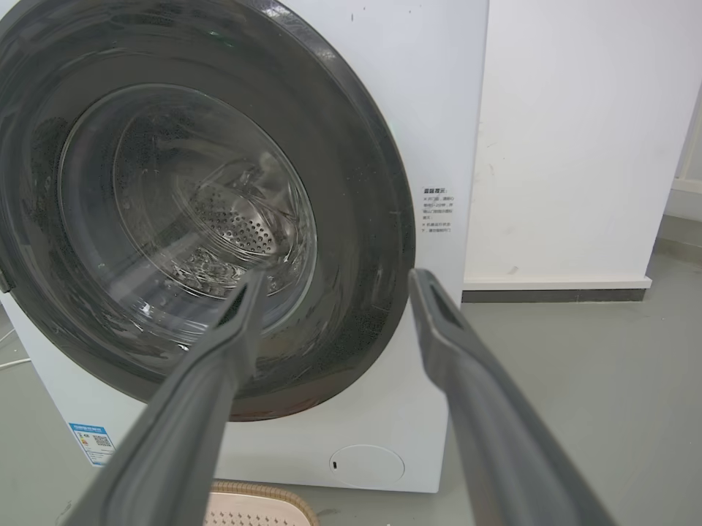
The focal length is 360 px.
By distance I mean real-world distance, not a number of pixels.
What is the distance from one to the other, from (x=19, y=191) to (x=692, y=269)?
64.86 inches

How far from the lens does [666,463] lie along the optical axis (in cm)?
60.5

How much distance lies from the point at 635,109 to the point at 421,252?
775 mm

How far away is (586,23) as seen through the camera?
73.2cm

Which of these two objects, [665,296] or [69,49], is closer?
[69,49]

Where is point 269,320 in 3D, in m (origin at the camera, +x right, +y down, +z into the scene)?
(-0.101, 0.071, 0.442)

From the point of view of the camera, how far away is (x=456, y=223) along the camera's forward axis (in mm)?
352

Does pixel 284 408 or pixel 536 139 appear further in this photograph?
pixel 536 139

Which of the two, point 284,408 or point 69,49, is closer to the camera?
point 69,49

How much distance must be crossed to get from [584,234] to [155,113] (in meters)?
0.966

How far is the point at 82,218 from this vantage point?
0.401 metres

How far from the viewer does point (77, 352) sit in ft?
1.457

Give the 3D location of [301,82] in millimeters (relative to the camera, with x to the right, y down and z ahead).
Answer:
(-38, -138, 272)

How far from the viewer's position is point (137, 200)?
0.437m

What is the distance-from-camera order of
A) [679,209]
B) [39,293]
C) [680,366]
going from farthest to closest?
[679,209], [680,366], [39,293]

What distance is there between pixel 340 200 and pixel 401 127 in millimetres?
82

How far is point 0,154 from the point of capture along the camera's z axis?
343 millimetres

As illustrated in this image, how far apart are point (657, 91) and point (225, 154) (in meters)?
0.922

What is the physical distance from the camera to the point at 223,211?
1.459 feet

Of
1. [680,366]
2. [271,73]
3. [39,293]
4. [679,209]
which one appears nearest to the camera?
[271,73]

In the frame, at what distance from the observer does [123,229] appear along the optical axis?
440mm

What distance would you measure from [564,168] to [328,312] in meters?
0.769

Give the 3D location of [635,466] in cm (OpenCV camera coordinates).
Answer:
(47.6, 34.1, 60.6)
